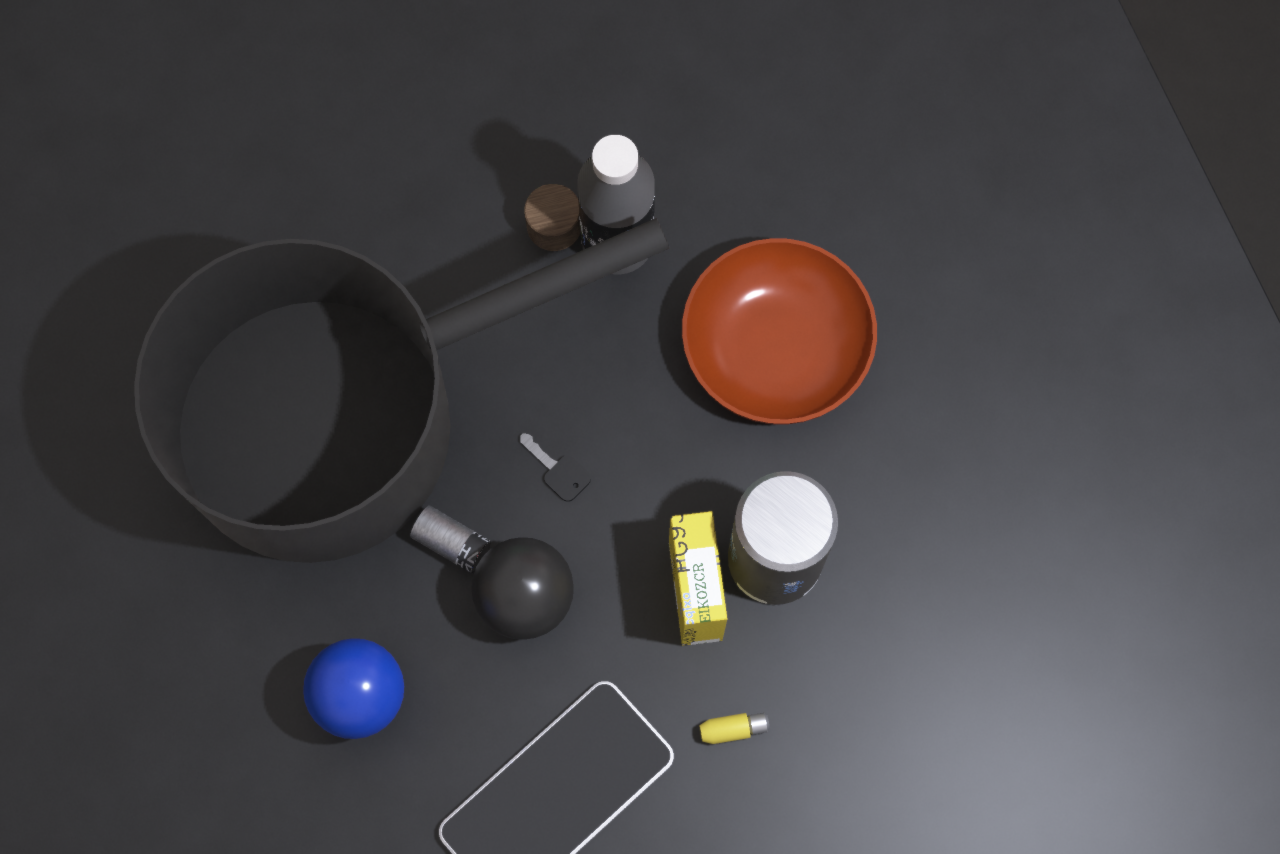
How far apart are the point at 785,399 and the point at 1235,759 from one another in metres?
0.394

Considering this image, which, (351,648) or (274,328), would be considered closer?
(351,648)

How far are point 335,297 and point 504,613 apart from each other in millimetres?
273

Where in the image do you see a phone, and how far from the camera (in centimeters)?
(563, 781), 137.2 centimeters

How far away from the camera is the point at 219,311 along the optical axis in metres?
1.422

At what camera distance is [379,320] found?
1.465 meters

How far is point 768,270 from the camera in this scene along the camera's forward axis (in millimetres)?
1465

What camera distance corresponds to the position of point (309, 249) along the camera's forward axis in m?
1.372

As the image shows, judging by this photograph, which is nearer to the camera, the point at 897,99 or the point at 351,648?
the point at 351,648

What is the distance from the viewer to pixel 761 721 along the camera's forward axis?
1376mm

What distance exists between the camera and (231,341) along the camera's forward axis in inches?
57.51

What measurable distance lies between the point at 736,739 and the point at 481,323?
1.078 feet

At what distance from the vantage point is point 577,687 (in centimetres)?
139.8

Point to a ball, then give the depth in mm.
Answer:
(353, 688), 1331 mm

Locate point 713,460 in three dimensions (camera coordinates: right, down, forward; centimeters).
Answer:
(5.2, 2.4, 144.1)

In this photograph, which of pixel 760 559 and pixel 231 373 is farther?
pixel 231 373

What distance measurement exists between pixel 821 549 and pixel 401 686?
29.6 cm

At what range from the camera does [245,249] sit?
136.1 cm

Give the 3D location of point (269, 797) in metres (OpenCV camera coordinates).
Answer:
(-0.250, 0.250, 1.377)
